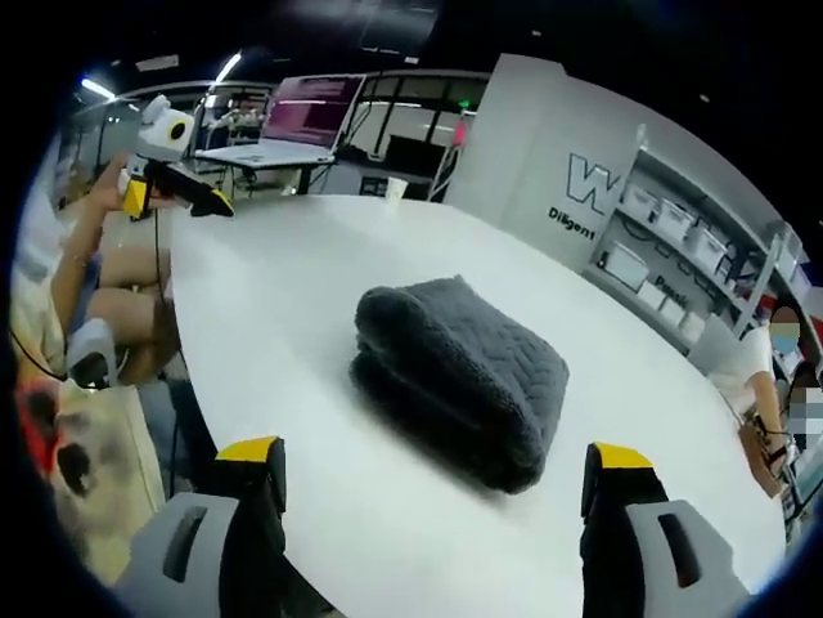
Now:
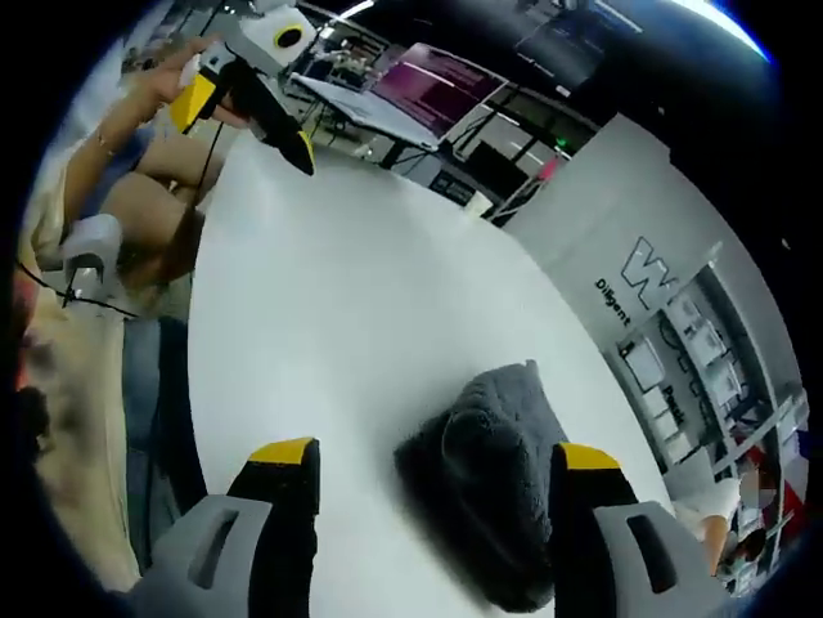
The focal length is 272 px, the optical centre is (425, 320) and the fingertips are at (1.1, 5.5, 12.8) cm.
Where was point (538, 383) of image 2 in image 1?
[466, 286]
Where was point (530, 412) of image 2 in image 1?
[454, 302]
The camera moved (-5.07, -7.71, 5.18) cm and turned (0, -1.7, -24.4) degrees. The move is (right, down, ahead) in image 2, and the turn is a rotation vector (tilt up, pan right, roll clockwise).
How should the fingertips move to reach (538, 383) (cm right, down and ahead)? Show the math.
Match in image 1: (466, 286)
Lens distortion: small
Without the rotation = (466, 286) rotated by (0, 1.7, 24.4) degrees = (485, 308)
Parallax in y = 308 − 383 = -75 px
Pixels from centre = 308 − 320 = -12 px
Depth = (focal length × move down − pixels from centre × move ahead) / parallax = (272 × (-7.71) − (-12) × 5.18) / (-75) = (-2097.12 − (-62.16)) / (-75) = -2034.96 / (-75) = 27.1 cm
Right of the camera ≈ 12.2 cm
Down from the camera ≈ 6.8 cm
From the fingertips = (right, down, depth) − fingertips = (12.2, 6.8, 27.1) − (1.1, 5.5, 12.8) = (11.1, 1.3, 14.3) cm
Would closing now pinch that exact spot? no
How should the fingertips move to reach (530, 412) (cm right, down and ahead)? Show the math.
Match in image 1: (454, 302)
Lens distortion: too large to triangulate
Depth ≈ 22.2 cm
Right of the camera ≈ 9.4 cm
Down from the camera ≈ 8.3 cm
From the fingertips = (right, down, depth) − fingertips = (9.4, 8.3, 22.2) − (1.1, 5.5, 12.8) = (8.3, 2.8, 9.4) cm
Would closing now pinch that exact spot? no
